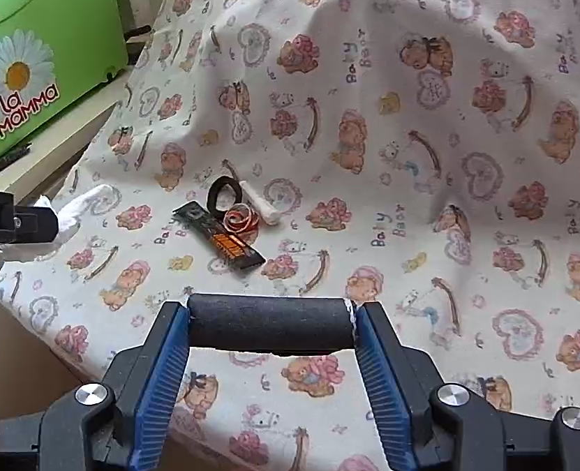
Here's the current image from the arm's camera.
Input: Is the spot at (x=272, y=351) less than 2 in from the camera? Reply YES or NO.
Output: NO
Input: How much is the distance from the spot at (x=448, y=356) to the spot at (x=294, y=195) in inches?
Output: 7.0 in
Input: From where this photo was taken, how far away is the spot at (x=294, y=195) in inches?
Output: 13.6 in
